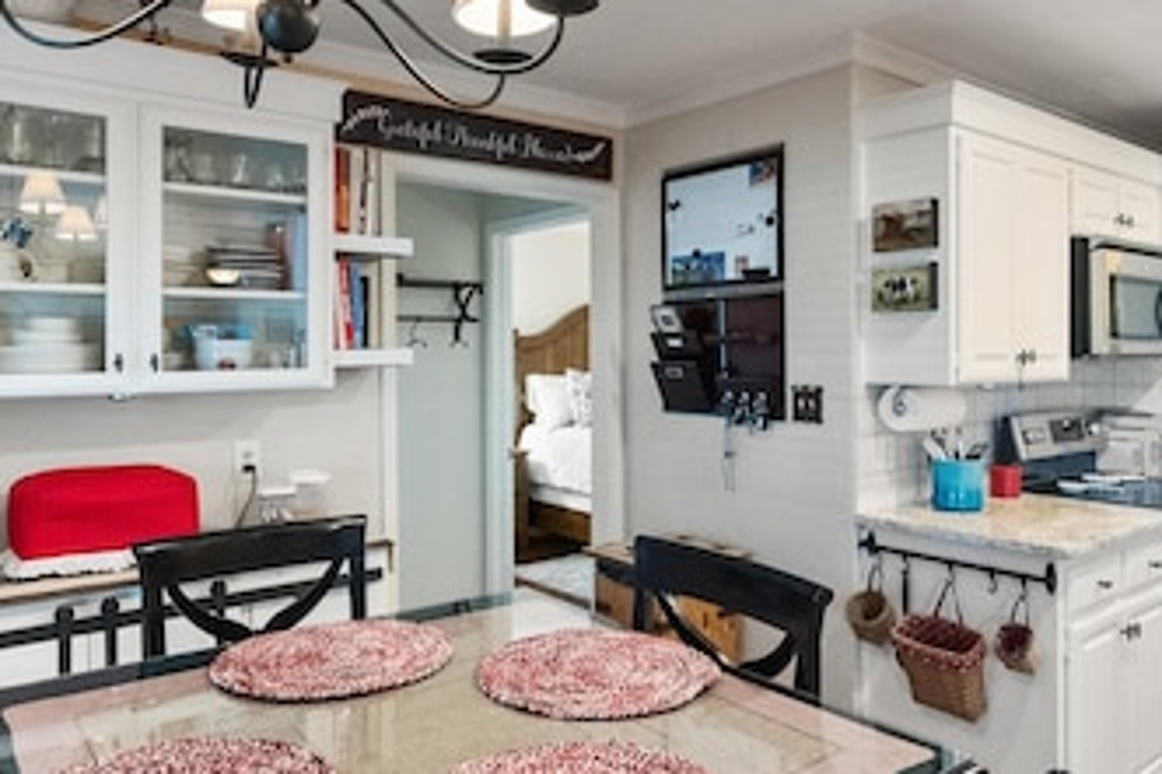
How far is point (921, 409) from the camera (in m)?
3.238
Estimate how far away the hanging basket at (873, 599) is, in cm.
291.2
